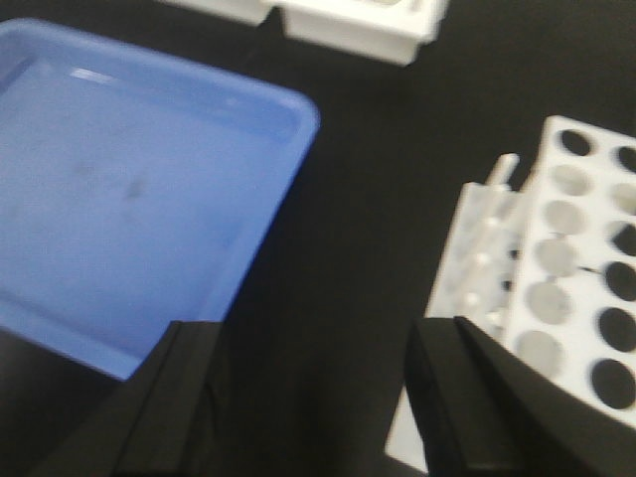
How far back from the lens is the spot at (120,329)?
Roughly 33.5 centimeters.
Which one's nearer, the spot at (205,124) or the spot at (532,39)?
The spot at (205,124) is closest.
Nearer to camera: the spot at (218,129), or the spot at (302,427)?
Should be the spot at (302,427).
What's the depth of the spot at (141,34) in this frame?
50.9 centimeters.
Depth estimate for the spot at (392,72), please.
About 48.7 centimeters from the camera.
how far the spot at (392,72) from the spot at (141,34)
Approximately 25.9 centimeters.
